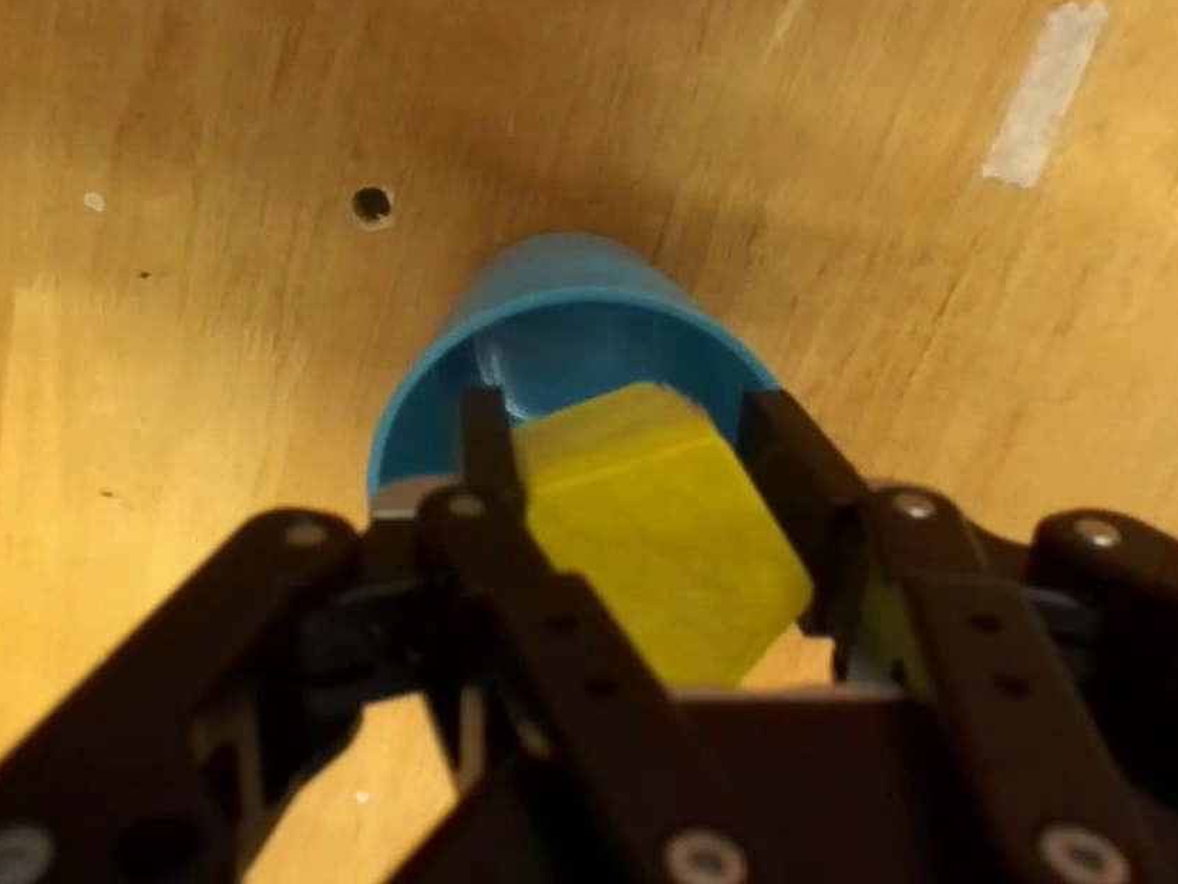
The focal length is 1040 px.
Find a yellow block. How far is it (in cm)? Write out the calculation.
Pixel: (653, 523)
Opposite edges: (573, 407), (753, 664)
Size in the image = √((753 − 573)² + (664 − 407)²) = 314 px
Physical size ≈ 4.6 cm
Depth = focal length × physical size / size in the image = 1040 × 4.6 / 314 = 15.2 cm
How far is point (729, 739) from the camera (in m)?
0.089
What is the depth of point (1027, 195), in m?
0.237
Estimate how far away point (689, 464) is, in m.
0.141
